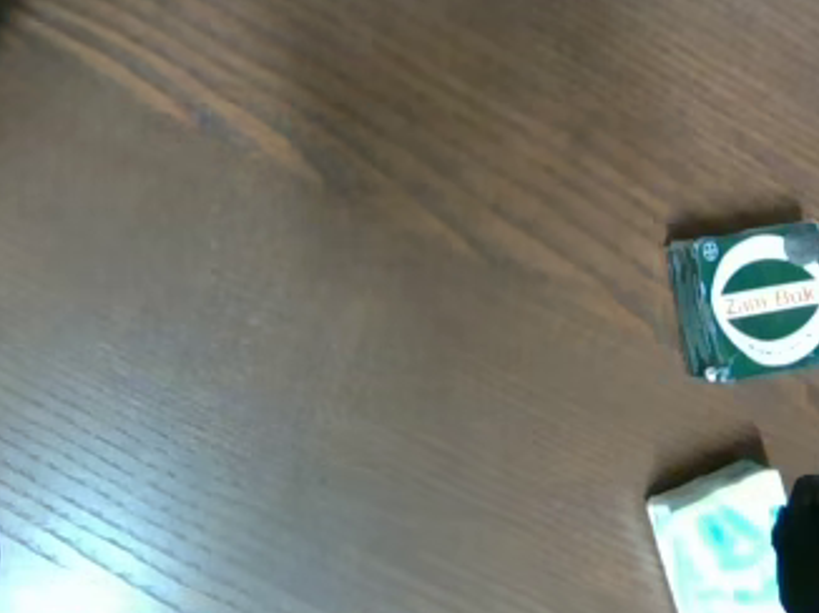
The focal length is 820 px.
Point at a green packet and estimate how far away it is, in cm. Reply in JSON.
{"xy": [754, 295], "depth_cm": 34.4}
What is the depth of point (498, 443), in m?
0.35
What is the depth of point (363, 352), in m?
0.34
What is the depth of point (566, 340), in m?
0.36
